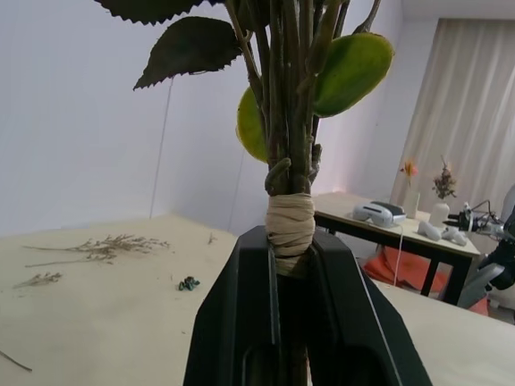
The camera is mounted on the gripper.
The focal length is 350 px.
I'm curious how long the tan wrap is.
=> 0.018 metres
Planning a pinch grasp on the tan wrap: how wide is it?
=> 0.011 metres
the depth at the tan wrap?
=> 0.082 metres
